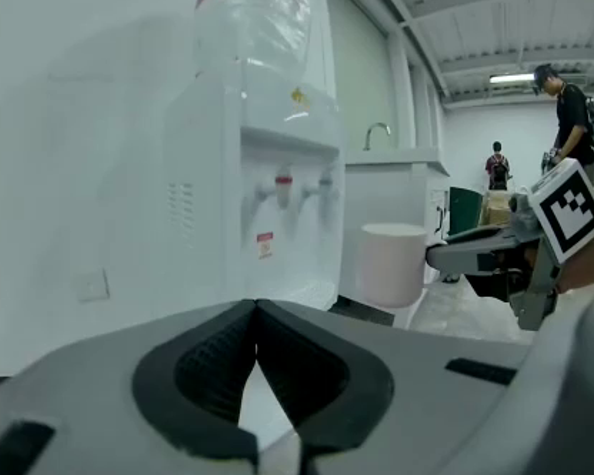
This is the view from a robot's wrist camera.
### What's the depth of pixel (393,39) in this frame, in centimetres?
Roughly 199.3 cm.

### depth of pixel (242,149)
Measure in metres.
Roughly 0.279 m.

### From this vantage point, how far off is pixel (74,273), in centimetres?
Roughly 38.4 cm.

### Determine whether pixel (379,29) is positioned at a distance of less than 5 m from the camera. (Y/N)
Y.

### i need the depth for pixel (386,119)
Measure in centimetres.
Roughly 200.6 cm.

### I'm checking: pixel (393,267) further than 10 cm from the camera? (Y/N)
Y.

